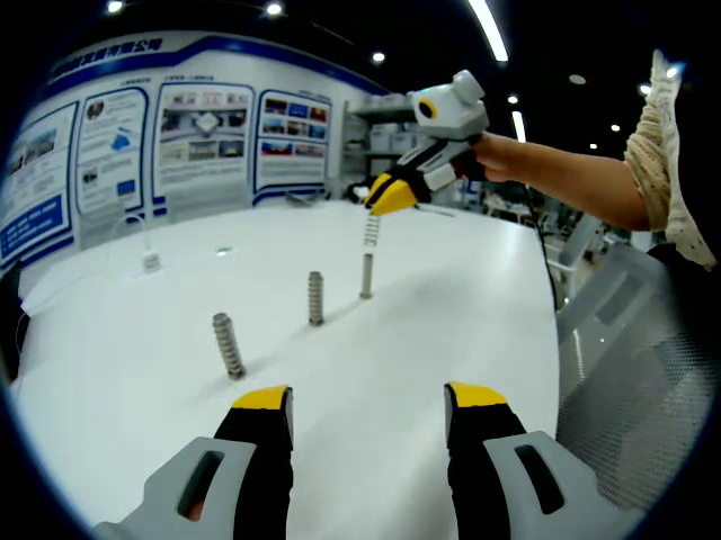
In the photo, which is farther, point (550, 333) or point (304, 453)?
point (550, 333)

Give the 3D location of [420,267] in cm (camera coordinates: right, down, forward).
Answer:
(10.4, -1.6, 42.9)

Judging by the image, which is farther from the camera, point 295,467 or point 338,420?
point 338,420

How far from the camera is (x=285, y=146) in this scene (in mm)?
2123

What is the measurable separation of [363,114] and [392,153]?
0.772 meters

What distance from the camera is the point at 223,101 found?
141.3cm

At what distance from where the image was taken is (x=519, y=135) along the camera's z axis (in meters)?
3.519

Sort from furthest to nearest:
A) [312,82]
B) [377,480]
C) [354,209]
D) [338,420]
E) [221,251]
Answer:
[312,82]
[354,209]
[221,251]
[338,420]
[377,480]

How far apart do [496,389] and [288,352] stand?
0.188 m

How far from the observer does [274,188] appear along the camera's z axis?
87.12 inches

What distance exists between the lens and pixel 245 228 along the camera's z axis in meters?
0.643

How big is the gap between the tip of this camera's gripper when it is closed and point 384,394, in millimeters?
63

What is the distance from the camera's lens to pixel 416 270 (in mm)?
413

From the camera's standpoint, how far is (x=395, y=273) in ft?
1.279

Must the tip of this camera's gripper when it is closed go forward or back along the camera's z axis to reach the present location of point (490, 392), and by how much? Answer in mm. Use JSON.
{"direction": "back", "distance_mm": 30}

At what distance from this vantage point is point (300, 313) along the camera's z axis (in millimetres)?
263

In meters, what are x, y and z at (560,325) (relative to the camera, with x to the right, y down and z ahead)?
(0.295, 0.075, 0.264)

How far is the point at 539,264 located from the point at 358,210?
2.529 ft

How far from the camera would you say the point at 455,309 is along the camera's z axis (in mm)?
293

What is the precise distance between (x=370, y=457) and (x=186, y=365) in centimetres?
17.3

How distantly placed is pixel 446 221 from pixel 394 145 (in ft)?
6.558

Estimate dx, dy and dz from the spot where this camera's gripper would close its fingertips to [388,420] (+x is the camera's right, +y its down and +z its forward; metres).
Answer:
(0.013, 0.042, 0.029)

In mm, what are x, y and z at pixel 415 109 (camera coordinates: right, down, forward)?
(61, -199, 232)

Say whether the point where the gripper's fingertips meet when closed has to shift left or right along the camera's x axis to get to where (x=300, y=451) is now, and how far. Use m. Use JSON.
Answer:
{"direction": "left", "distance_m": 0.043}

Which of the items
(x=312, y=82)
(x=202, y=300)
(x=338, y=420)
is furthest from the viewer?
(x=312, y=82)

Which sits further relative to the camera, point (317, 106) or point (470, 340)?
point (317, 106)

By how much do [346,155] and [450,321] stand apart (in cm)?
304.3
